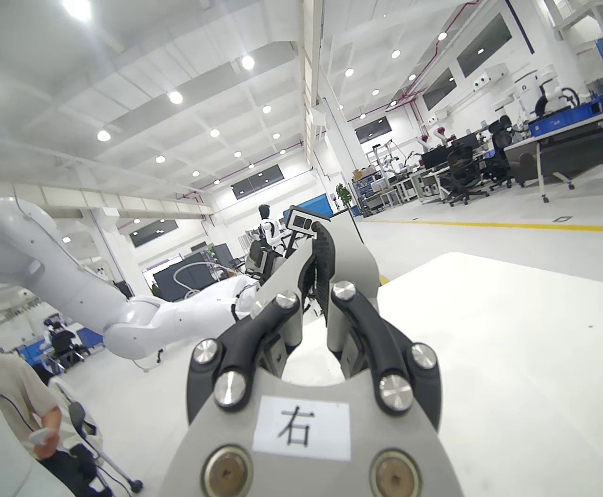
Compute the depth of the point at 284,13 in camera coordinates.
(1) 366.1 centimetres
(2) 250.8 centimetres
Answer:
2
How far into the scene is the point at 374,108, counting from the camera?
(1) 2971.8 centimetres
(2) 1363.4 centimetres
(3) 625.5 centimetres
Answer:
3
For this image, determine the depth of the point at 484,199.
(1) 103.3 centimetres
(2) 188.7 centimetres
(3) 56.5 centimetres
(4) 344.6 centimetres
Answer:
4
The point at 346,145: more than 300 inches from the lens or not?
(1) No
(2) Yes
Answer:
1
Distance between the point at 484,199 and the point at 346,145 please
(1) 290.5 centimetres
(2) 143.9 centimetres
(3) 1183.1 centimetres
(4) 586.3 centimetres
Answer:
1
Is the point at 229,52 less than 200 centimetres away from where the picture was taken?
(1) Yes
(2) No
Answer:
2
